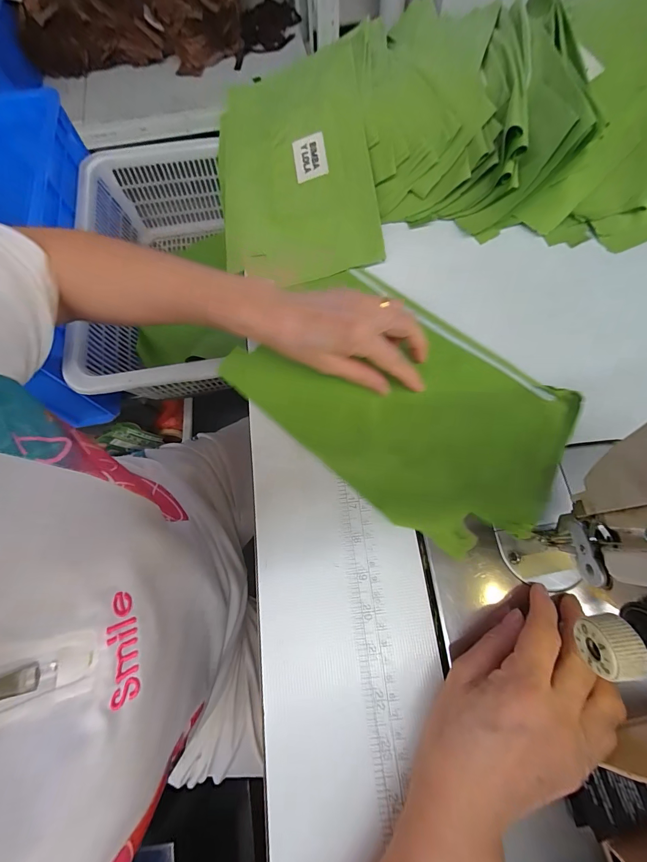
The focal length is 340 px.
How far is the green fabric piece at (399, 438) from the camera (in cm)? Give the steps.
Endpoints: (233, 350), (536, 522)
Actual span ≈ 29.4 cm
Span in the image = √((536 − 233)² + (522 − 350)²) = 348 px
Depth = focal length × actual span ÷ span in the image = 340 × 29.4 ÷ 348 = 28.7 cm
